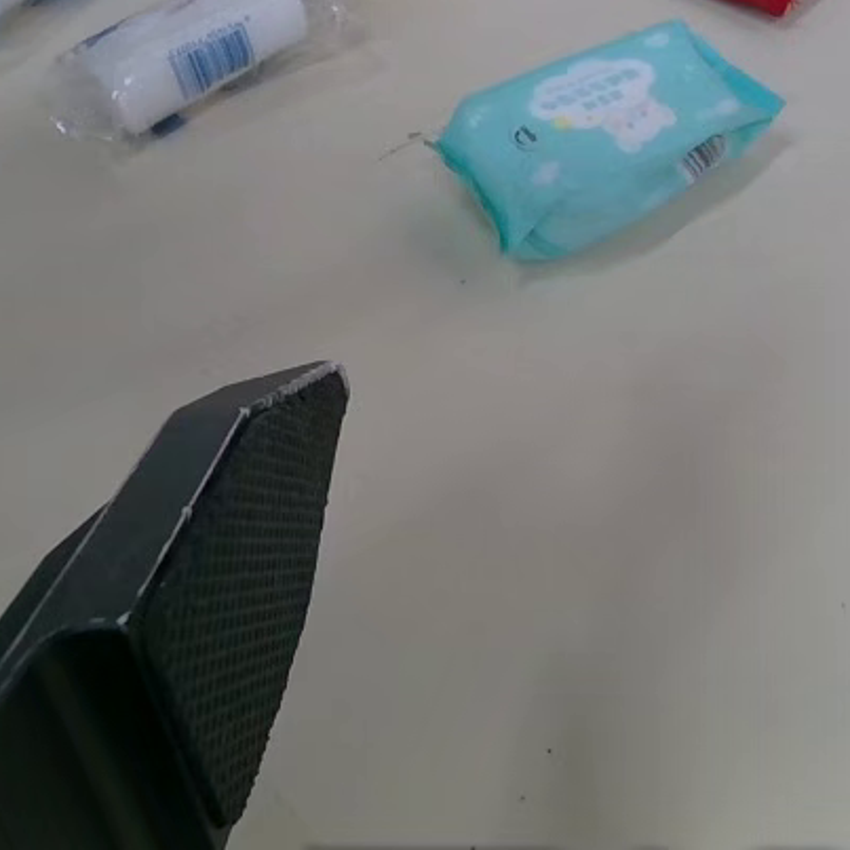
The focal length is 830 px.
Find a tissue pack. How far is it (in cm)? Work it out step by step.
Pixel: (608, 129)
Edges: (567, 57), (657, 207)
Span in the image = √((657 − 567)² + (207 − 57)²) = 175 px
Real span ≈ 4.8 cm
Depth = focal length × real span ÷ span in the image = 830 × 4.8 ÷ 175 = 22.8 cm
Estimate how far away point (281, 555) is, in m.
0.079
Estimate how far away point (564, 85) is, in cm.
21.7
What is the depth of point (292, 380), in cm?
8.9
